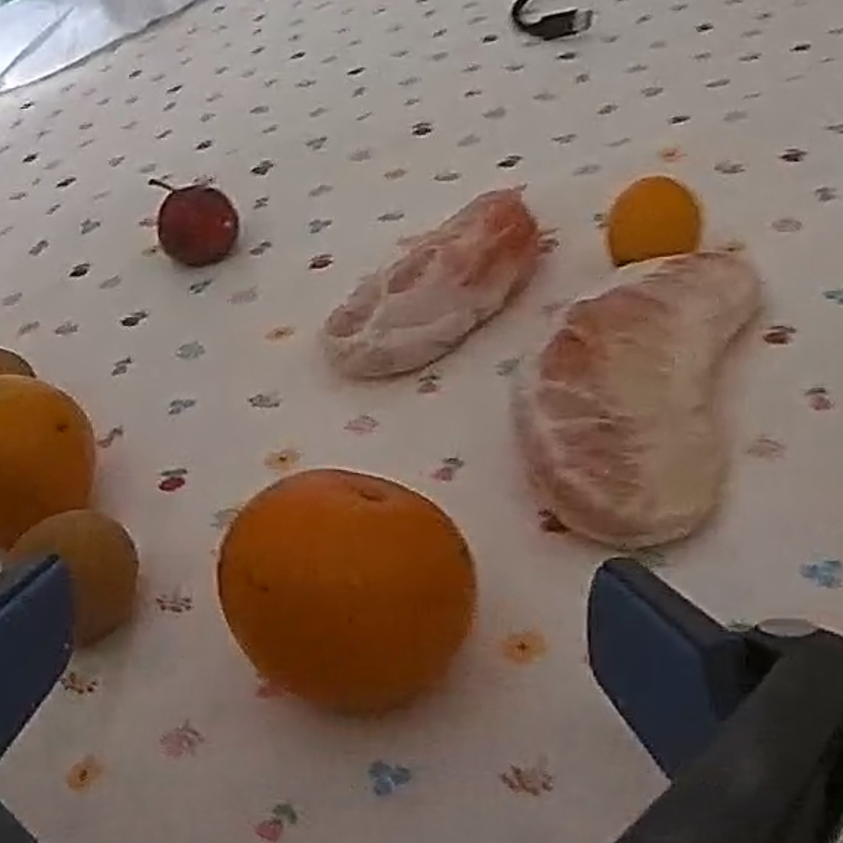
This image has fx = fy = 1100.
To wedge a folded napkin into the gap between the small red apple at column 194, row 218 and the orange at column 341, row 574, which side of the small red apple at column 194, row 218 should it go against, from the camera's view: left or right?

right

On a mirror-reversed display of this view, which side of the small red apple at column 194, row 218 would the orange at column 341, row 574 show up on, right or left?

left

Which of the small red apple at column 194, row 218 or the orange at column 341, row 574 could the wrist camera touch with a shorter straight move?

the orange

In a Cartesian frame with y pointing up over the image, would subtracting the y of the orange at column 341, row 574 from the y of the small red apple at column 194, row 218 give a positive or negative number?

positive

